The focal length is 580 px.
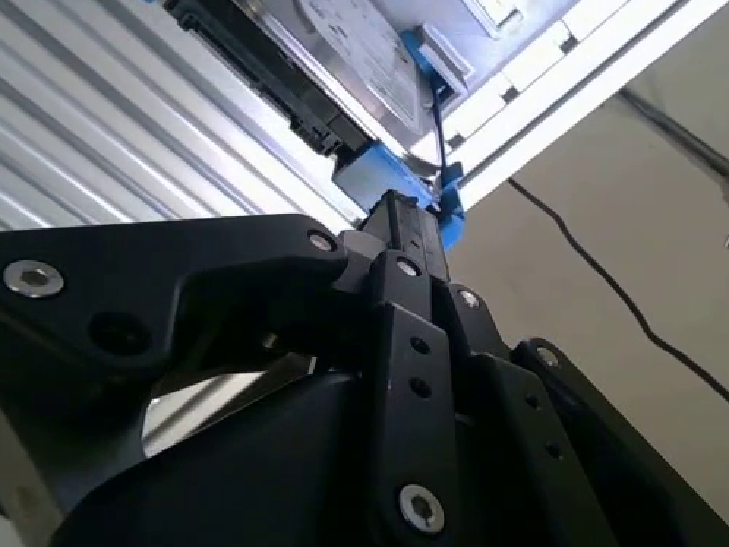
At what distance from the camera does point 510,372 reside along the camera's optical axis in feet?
0.308

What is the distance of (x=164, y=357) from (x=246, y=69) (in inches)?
4.61

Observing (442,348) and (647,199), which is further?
(647,199)

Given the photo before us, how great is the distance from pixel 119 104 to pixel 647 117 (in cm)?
54.5

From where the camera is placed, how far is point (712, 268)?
131.6 cm

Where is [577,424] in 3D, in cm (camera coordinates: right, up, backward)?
(3.7, -2.6, -9.8)

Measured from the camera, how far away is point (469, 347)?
0.102m

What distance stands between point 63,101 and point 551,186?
3.463 feet

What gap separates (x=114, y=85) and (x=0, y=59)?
59 millimetres

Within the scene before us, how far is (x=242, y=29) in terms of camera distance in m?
0.157

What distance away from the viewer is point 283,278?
0.321 ft

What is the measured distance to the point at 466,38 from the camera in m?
0.294

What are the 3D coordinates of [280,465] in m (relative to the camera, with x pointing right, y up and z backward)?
(-0.010, -0.022, -0.068)

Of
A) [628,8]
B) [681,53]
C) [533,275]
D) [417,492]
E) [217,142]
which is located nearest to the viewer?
[417,492]

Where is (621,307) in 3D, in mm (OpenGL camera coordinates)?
(629, -84, -1389)

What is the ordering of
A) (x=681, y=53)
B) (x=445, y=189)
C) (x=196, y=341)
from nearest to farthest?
(x=196, y=341) < (x=445, y=189) < (x=681, y=53)

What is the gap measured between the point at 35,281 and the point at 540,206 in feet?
4.093

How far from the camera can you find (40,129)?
334 millimetres

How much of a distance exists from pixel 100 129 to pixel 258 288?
28.6 cm

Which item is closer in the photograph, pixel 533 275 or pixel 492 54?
pixel 492 54

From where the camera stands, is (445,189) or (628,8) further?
(628,8)

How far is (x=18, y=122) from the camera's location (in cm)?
33.2

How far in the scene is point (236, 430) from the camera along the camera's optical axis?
7.0 centimetres
